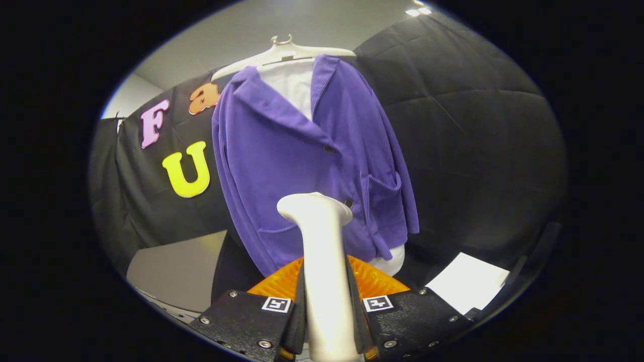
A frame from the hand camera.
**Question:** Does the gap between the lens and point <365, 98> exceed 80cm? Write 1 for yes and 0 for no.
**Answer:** 0

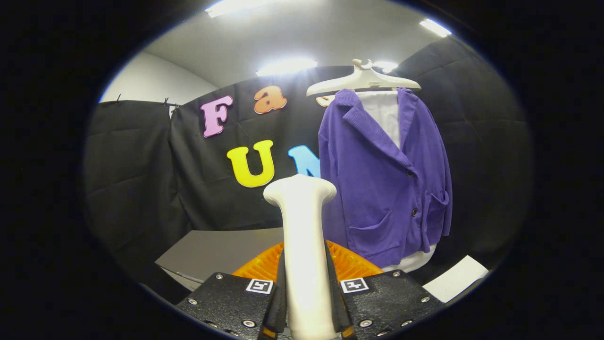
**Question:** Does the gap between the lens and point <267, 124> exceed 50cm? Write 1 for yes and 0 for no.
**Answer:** 1

